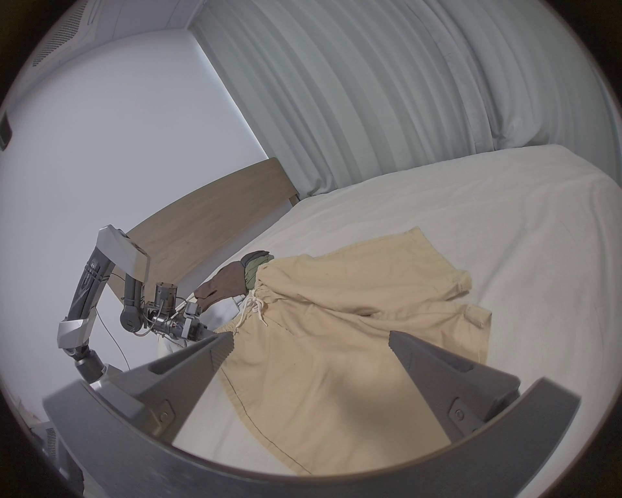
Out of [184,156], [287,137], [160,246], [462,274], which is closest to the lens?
[462,274]

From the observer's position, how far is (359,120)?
89.0cm

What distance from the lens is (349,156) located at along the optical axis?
1.078 m

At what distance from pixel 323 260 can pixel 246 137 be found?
1415 millimetres

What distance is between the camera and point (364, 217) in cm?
57.5

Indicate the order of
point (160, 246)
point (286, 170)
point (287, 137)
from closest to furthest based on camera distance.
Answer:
1. point (160, 246)
2. point (287, 137)
3. point (286, 170)

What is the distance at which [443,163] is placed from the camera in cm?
70.8

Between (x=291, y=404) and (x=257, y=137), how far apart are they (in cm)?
167.4

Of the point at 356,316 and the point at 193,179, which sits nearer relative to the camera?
the point at 356,316

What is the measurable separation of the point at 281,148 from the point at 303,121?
282 mm

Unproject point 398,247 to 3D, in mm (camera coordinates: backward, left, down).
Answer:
(-340, -193, -6)

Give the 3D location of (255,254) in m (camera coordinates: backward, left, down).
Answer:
(-0.651, 0.215, 0.018)

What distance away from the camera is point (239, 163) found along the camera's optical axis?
119.6 cm

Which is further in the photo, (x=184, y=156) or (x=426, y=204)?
(x=184, y=156)

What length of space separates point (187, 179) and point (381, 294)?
4.162 feet

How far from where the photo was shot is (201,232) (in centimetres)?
92.2

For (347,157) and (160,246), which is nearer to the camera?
(160,246)

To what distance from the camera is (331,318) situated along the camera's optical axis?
26.3cm

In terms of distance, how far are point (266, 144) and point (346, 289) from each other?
1466mm

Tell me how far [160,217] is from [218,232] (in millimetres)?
370

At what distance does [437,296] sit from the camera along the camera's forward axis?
0.186 m

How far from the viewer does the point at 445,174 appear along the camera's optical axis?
567mm

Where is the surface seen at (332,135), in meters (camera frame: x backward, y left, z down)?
(-1.053, -0.165, -0.822)
